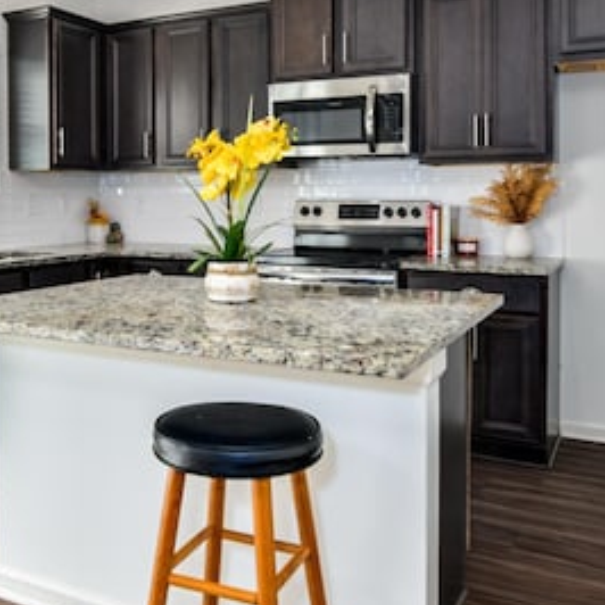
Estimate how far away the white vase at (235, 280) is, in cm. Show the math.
Edge pixels: (203, 282), (259, 282)
Real span: about 16.3 cm
Span in the image = 259 - 203 = 56 px
Focal length: about 790 px
Depth = focal length * real span / span in the image = 790 * 16.3 / 56 = 229.9 cm
